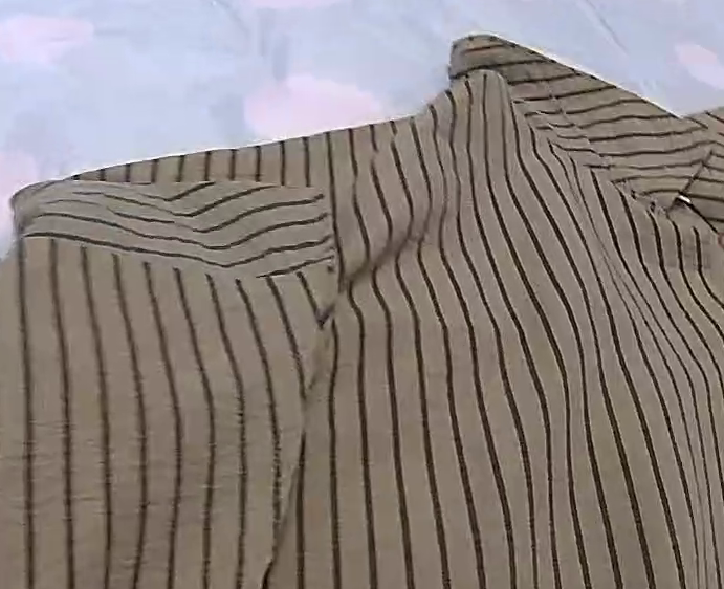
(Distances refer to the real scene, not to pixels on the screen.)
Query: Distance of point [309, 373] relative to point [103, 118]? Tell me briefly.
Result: approx 7.6 inches
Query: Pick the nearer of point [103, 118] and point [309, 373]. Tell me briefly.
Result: point [309, 373]
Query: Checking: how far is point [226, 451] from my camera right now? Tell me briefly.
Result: 8.8 inches or so.
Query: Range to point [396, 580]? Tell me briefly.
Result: 8.7 inches or so.
